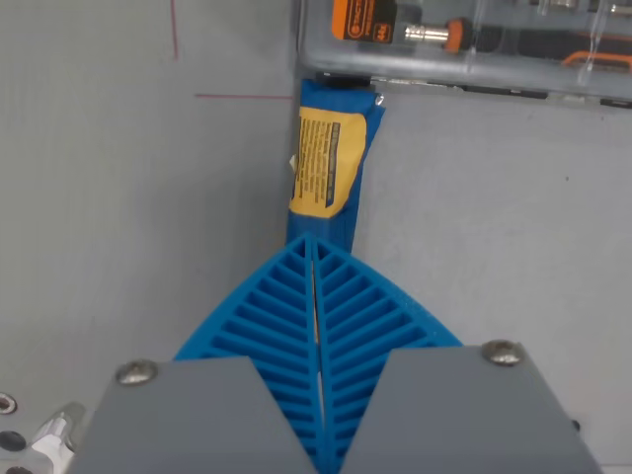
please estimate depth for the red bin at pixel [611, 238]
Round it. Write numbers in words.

Not in frame

What depth would a depth sensor at the camera report for the bag? Round it. Write numbers in words.

Ten inches

What's the distance to the case at pixel [463, 45] from the camera position? Round it. Write numbers in words.

Ten inches

